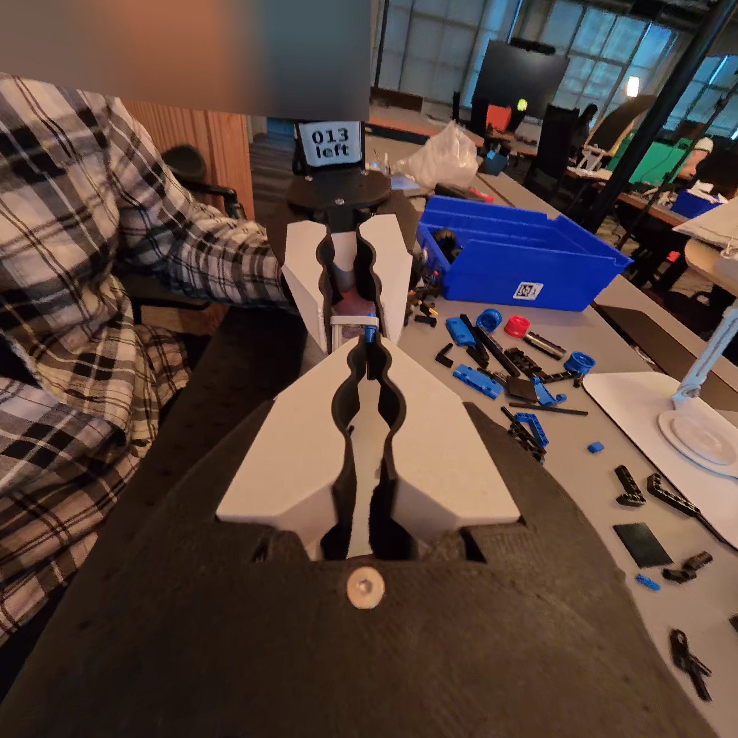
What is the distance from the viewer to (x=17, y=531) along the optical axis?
217mm

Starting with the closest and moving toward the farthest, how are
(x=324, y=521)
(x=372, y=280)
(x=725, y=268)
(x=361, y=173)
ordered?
1. (x=324, y=521)
2. (x=372, y=280)
3. (x=361, y=173)
4. (x=725, y=268)

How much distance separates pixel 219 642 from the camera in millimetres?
43

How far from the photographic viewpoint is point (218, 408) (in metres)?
0.271

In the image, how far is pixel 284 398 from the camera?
3.74 inches

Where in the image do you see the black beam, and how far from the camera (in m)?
(371,363), 0.132 m

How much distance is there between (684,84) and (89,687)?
1337mm

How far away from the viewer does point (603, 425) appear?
0.359 m

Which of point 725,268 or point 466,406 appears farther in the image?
point 725,268

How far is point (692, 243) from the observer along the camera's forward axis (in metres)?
0.353

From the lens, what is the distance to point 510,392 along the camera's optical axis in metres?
0.359

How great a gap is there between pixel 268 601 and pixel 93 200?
0.325 meters

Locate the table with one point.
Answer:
(574, 495)

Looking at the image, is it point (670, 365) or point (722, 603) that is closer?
point (722, 603)

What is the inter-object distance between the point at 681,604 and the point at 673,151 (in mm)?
2772

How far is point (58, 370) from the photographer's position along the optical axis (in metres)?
0.223

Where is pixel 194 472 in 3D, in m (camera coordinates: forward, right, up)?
(0.072, -0.040, -0.024)

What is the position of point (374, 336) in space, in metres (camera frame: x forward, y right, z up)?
(0.143, 0.002, 0.015)

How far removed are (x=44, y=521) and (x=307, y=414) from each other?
0.917 ft
